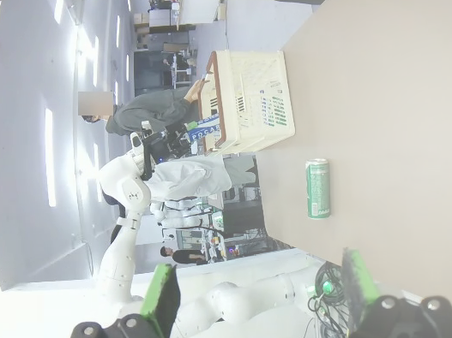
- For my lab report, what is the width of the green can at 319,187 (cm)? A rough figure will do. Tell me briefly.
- About 5 centimeters, judging by the image.
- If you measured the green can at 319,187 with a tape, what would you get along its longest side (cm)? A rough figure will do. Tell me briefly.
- Probably 13 centimeters.
